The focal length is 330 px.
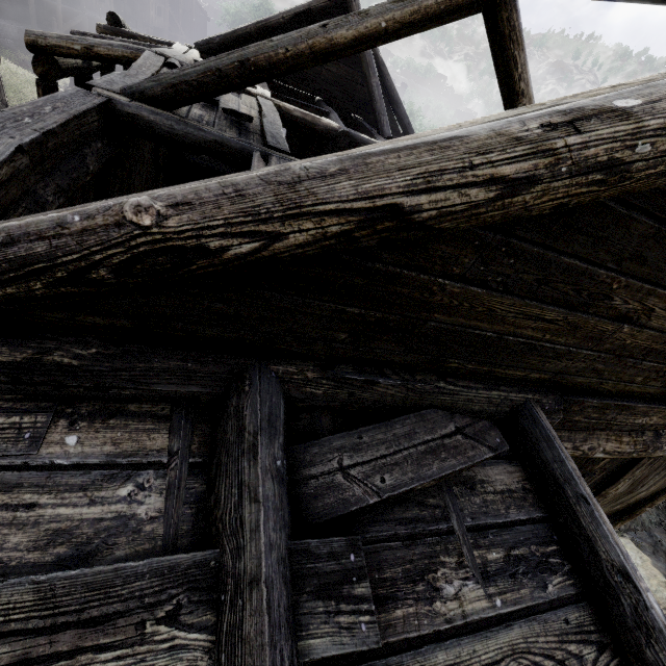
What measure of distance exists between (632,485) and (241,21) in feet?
212

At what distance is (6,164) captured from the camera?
2494mm

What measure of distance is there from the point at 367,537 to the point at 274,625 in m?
0.66

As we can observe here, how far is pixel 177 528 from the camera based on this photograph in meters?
1.48

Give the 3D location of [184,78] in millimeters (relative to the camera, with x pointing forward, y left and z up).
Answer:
(4465, 1988, 3411)

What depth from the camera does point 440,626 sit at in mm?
1639

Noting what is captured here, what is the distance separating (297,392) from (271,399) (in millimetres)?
219

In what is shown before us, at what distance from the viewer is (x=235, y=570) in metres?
1.33

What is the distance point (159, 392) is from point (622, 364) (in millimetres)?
3492

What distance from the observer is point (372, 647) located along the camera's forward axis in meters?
1.37

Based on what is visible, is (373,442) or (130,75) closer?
(373,442)

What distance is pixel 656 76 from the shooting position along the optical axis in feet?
4.10

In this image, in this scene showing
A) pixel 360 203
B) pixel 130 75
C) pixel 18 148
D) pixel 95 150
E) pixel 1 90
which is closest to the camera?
pixel 360 203

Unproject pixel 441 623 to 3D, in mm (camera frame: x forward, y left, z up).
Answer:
(1648, -538, -1440)

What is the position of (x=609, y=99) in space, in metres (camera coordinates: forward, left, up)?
(1.19, -0.99, 0.84)

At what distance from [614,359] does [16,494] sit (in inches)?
151

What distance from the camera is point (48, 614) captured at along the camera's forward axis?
1.14 m

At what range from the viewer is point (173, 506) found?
59.8 inches

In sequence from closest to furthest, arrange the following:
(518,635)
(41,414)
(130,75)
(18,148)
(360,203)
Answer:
1. (360,203)
2. (41,414)
3. (518,635)
4. (18,148)
5. (130,75)

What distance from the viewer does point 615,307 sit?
7.07ft

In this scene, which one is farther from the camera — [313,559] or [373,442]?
[373,442]

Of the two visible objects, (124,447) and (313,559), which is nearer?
(313,559)

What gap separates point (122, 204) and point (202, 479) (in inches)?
50.4
